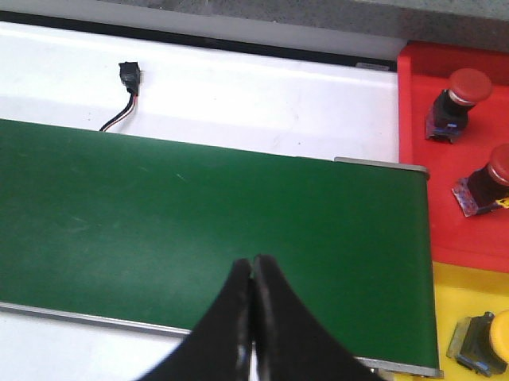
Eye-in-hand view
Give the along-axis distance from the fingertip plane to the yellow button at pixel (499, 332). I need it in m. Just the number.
0.114
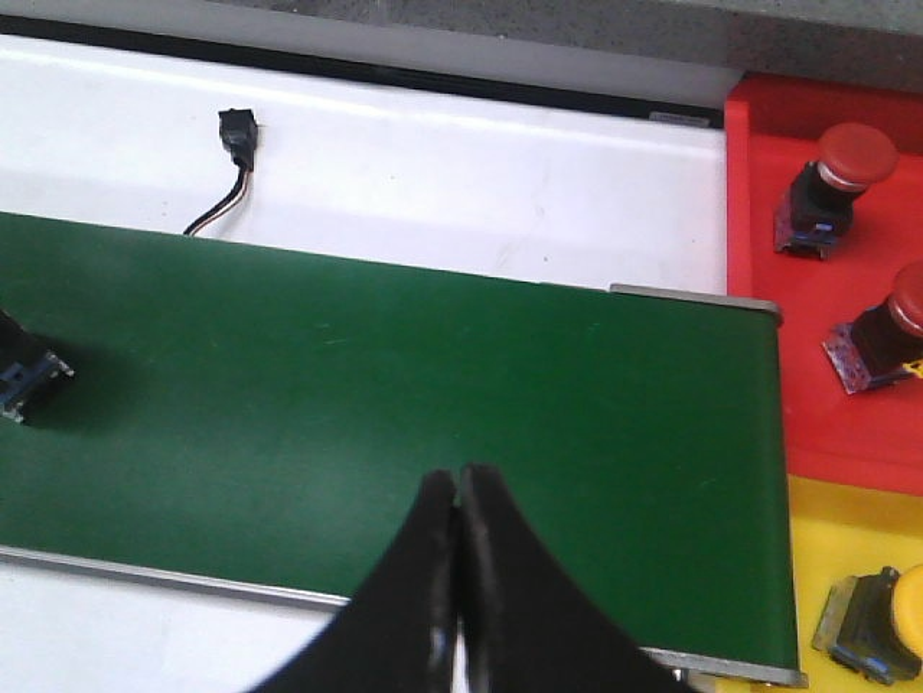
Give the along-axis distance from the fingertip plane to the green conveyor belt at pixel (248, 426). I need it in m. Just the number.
0.165
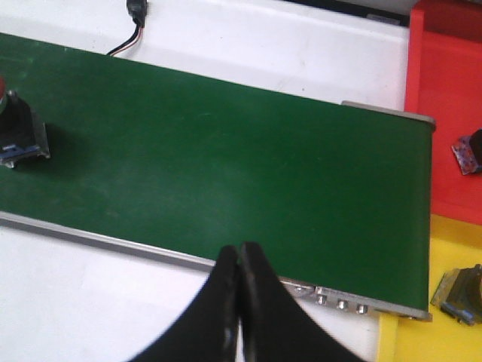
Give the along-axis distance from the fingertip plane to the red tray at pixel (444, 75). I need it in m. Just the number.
0.319
